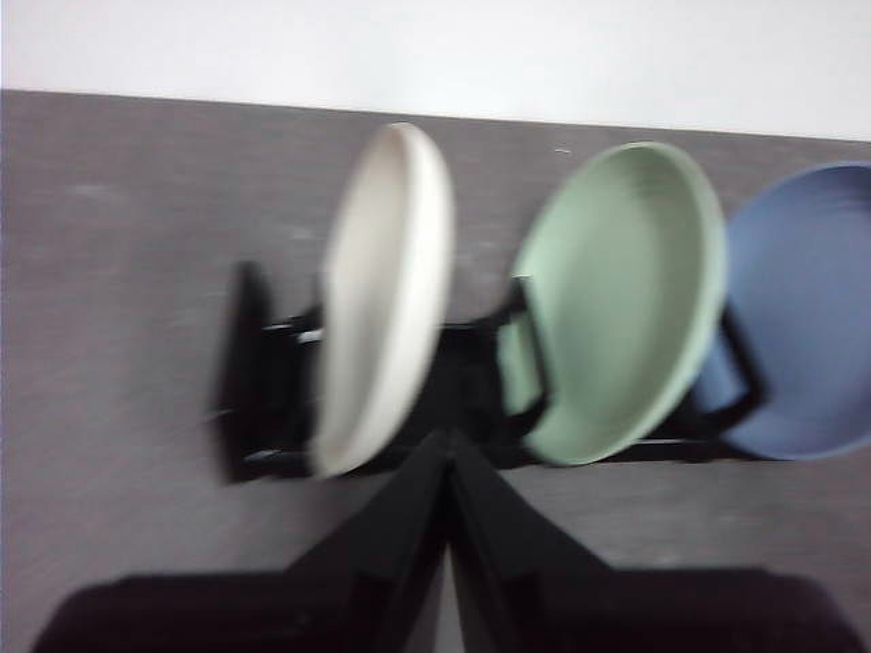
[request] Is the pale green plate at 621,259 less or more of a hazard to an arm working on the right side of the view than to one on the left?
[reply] more
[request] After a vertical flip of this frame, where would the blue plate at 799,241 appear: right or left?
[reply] right
